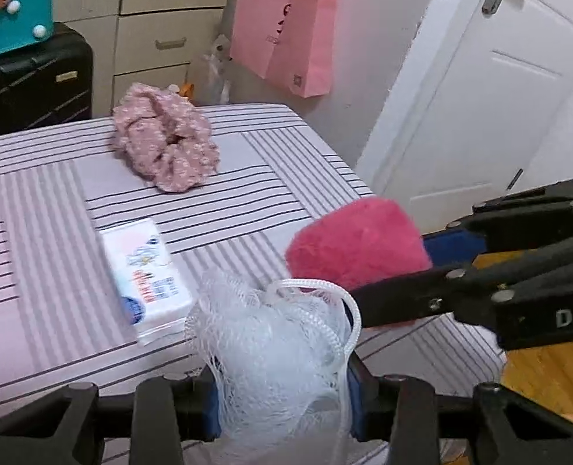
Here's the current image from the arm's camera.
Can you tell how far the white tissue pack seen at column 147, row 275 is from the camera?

Roughly 27.0 cm.

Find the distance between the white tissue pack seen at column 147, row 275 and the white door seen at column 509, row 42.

Roughly 104.5 cm.

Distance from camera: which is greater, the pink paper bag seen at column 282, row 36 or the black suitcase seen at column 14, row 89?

The pink paper bag.

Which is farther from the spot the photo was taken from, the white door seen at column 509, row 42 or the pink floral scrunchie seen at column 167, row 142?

The white door.

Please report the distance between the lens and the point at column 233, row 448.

Roughly 11.2 cm.

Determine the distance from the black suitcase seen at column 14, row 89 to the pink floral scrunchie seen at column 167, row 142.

Roughly 59.7 cm.

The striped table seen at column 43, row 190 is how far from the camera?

Roughly 32.1 cm.

